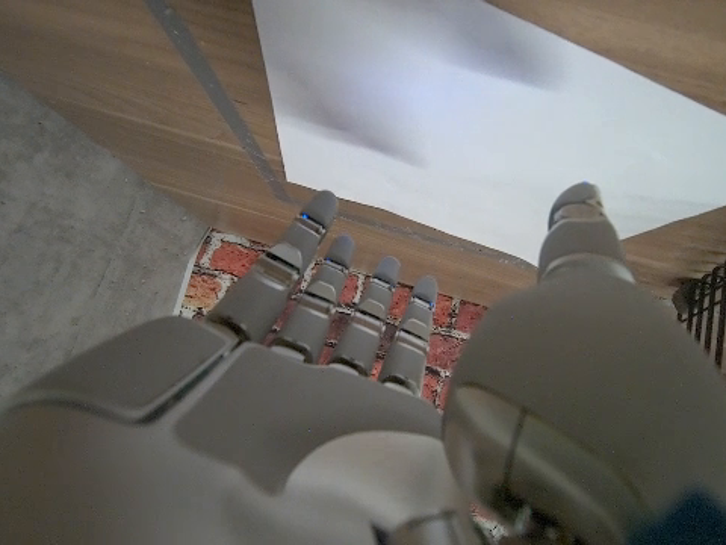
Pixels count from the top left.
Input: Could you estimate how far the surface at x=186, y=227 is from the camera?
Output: 24.5 inches
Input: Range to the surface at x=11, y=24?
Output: 10.0 inches
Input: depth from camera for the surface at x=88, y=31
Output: 9.1 inches
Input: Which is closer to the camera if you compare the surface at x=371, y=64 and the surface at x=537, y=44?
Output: the surface at x=537, y=44
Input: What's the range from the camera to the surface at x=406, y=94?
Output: 7.5 inches
